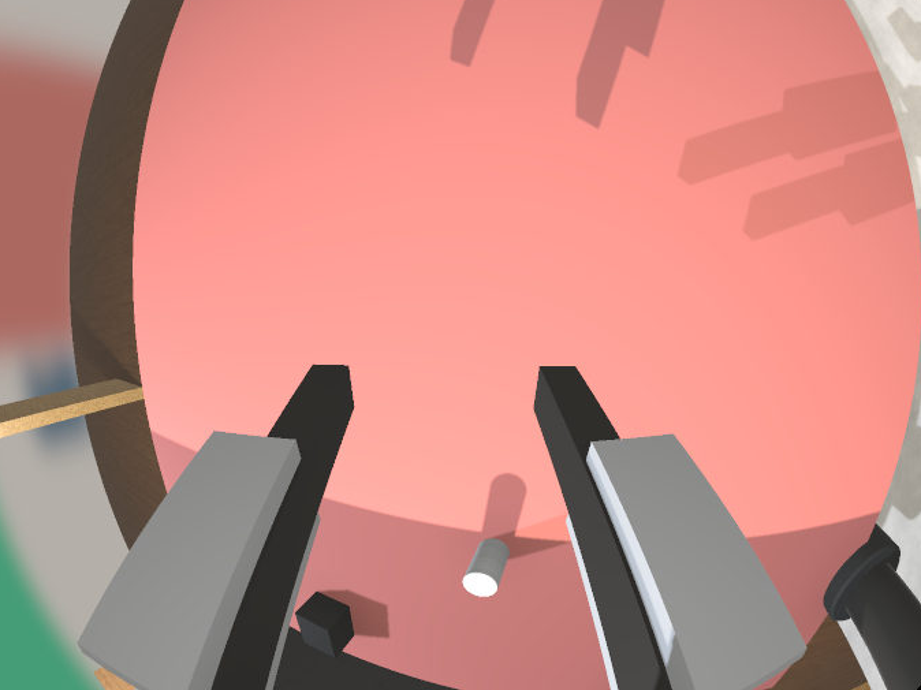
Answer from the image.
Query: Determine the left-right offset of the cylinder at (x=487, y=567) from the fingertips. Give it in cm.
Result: 3 cm right
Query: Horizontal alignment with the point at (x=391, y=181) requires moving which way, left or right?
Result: Left
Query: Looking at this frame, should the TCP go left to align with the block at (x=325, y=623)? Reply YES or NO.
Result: YES
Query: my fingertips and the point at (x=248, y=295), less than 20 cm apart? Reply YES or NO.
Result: NO
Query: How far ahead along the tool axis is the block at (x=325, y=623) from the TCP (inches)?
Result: 1 in
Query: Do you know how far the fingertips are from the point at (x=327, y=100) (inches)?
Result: 10 in
